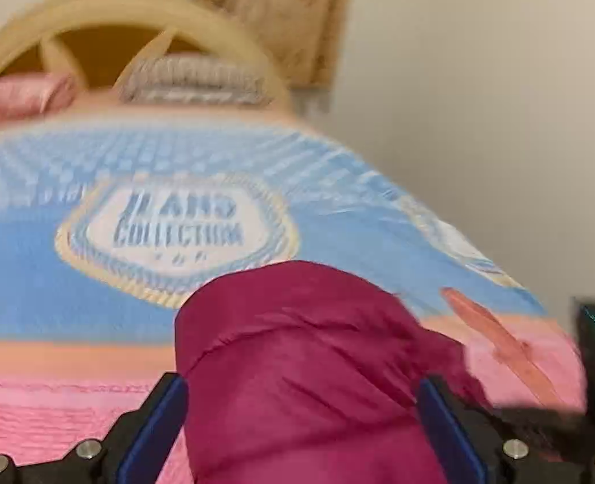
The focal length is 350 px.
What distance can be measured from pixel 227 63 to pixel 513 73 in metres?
1.27

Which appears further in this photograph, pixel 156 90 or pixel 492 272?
pixel 156 90

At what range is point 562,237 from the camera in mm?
1094

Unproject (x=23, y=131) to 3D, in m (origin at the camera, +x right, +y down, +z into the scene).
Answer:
(-0.800, -0.358, 0.774)

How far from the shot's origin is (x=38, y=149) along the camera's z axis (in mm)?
652

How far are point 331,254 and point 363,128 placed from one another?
1753 millimetres

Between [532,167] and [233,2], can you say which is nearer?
[532,167]

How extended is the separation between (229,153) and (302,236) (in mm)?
365

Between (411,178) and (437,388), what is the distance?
77.54 inches

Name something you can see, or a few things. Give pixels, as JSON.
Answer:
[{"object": "jacket", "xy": [310, 467]}]

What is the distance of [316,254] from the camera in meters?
0.47

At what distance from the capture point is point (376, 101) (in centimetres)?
196.8

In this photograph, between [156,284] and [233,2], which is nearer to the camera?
[156,284]

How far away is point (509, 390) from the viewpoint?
30.2 centimetres

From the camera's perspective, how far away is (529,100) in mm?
1185

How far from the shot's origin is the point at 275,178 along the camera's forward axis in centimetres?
69.1

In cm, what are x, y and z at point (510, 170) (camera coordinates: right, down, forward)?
(92.0, -34.0, 131.9)

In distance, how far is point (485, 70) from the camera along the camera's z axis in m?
1.38
